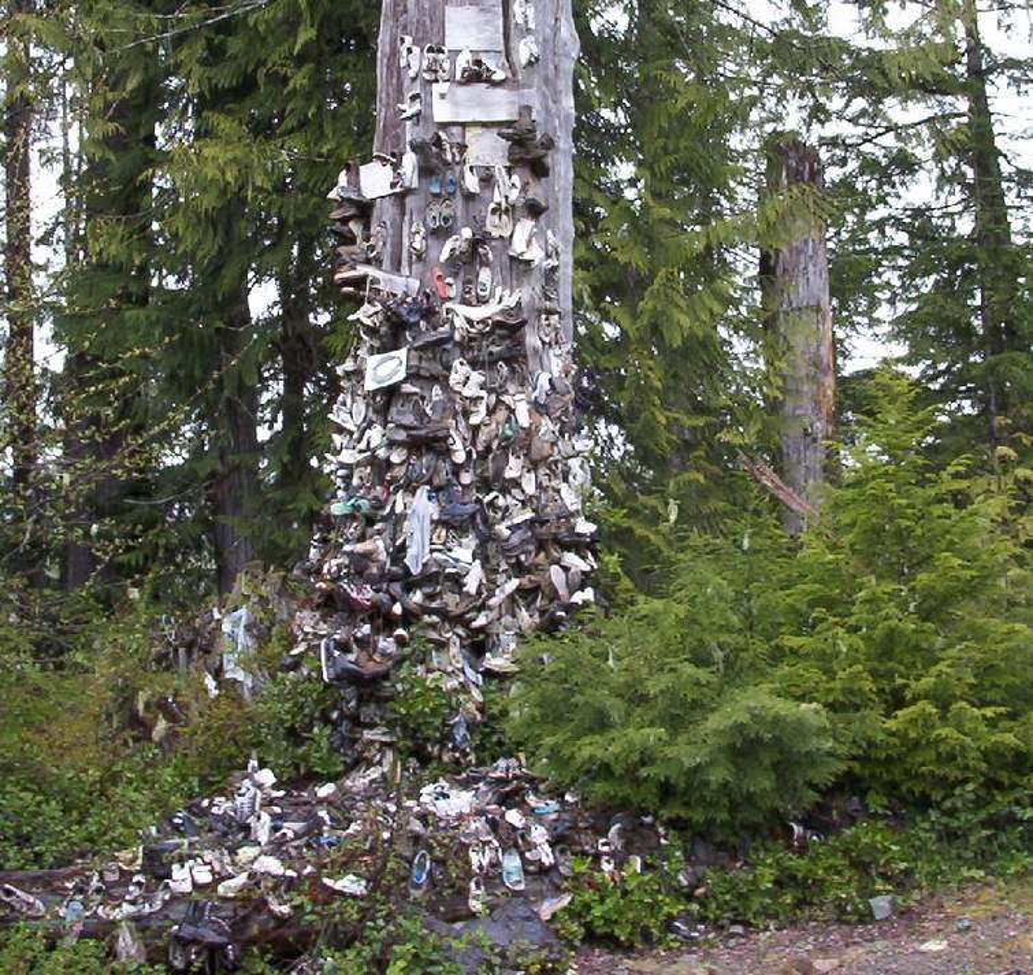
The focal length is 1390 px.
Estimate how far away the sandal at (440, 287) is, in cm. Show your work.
Edge pixels: (439, 268), (445, 302)
Actual span parallel to the image plane ≈ 16.7 cm
Apparent span = √((445 − 439)² + (302 − 268)²) = 35 px
Distance from the camera = focal length × actual span ÷ apparent span = 1390 × 16.7 ÷ 35 = 663.2 cm
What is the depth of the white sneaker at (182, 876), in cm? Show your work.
Edge pixels: (180, 862), (180, 894)
Actual span parallel to the image plane ≈ 10.6 cm
Apparent span = 894 − 862 = 32 px
Distance from the camera = focal length × actual span ÷ apparent span = 1390 × 10.6 ÷ 32 = 460.4 cm
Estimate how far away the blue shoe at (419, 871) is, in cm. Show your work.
Edge pixels: (424, 849), (417, 892)
Actual span parallel to the image plane ≈ 14.7 cm
Apparent span = √((424 − 417)² + (892 − 849)²) = 44 px
Distance from the camera = focal length × actual span ÷ apparent span = 1390 × 14.7 ÷ 44 = 464.4 cm
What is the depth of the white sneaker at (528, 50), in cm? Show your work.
Edge pixels: (528, 35), (528, 66)
Actual span parallel to the image plane ≈ 15.9 cm
Apparent span = 66 − 35 = 31 px
Distance from the camera = focal length × actual span ÷ apparent span = 1390 × 15.9 ÷ 31 = 712.9 cm
